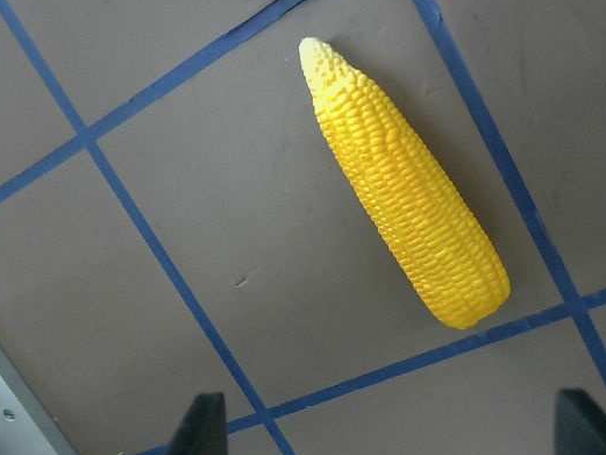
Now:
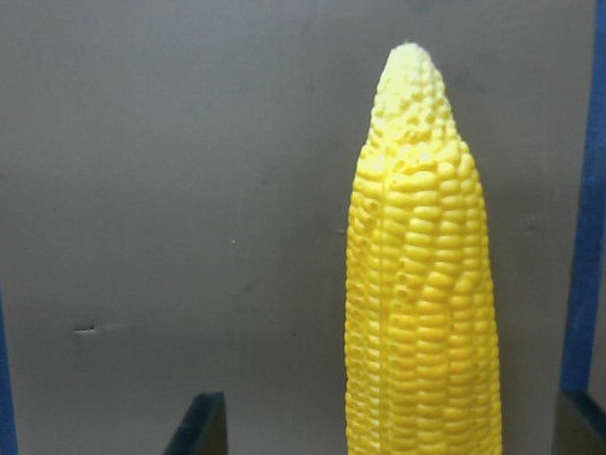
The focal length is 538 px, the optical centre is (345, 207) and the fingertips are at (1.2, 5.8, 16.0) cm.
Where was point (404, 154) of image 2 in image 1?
[328, 92]
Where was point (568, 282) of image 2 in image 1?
[466, 109]
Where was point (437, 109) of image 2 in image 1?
[333, 62]
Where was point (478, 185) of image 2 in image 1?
[375, 86]
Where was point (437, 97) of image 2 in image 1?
[330, 56]
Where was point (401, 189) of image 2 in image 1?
[334, 109]
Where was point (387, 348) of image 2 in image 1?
[373, 189]
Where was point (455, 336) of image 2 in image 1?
[400, 164]
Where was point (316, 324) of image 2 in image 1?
[351, 209]
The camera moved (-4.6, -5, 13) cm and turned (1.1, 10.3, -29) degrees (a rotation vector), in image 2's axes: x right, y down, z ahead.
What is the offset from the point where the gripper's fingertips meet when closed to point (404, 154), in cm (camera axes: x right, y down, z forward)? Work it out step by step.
In image 1: (328, 92)
Lens distortion: small
Without the rotation = (328, 92) rotated by (-1.1, -10.3, 29) degrees = (291, 83)
Disparity in x = 291 − 404 = -113 px
Pixels from centre = 291 − 345 = -54 px
Depth = (focal length × move right − pixels from centre × move ahead) ÷ disparity = (538 × (-4.6) − (-54) × 13) ÷ (-113) = (-2474.8 − (-702)) ÷ (-113) = -1772.8 ÷ (-113) = 15.7 cm
Right of the camera = (x − centre x) × depth ÷ focal length = (404 − 345) × 15.7 ÷ 538 = 1.7 cm
Down from the camera = (y − centre y) × depth ÷ focal length = (154 − 207) × 15.7 ÷ 538 = -1.5 cm
Offset = (right, down, depth) − fingertips = (1.7, -1.5, 15.7) − (1.2, 5.8, 16.0) = (0.5, -7.3, -0.3) cm
Is that point where the fingertips would close? no
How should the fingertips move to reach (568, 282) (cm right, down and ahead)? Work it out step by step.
In image 1: (466, 109)
Lens distortion: small
Without the rotation = (466, 109) rotated by (-1.1, -10.3, 29) degrees = (400, 167)
Disparity in x = 400 − 568 = -168 px
Pixels from centre = 400 − 345 = 55 px
Depth = (focal length × move right − pixels from centre × move ahead) ÷ disparity = (538 × (-4.6) − 55 × 13) ÷ (-168) = (-2474.8 − 715) ÷ (-168) = -3189.8 ÷ (-168) = 19.0 cm
Right of the camera = (x − centre x) × depth ÷ focal length = (568 − 345) × 19.0 ÷ 538 = 7.9 cm
Down from the camera = (y − centre y) × depth ÷ focal length = (282 − 207) × 19.0 ÷ 538 = 2.6 cm
Offset = (right, down, depth) − fingertips = (7.9, 2.6, 19.0) − (1.2, 5.8, 16.0) = (6.7, -3.2, 3.0) cm
Is that point where the fingertips would close? no
